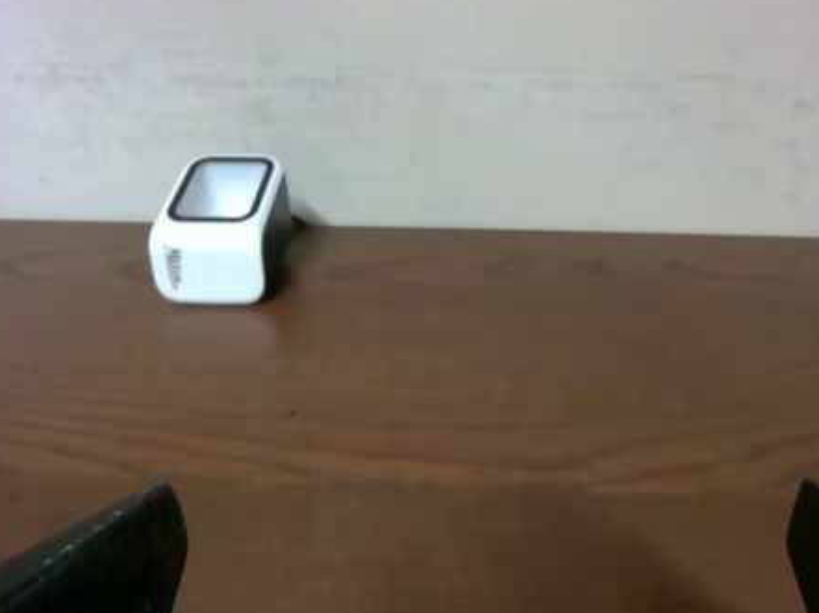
To grasp the scanner, the jaws have to slide left.
The gripper's remaining advance to be level with the scanner is 14.1in.
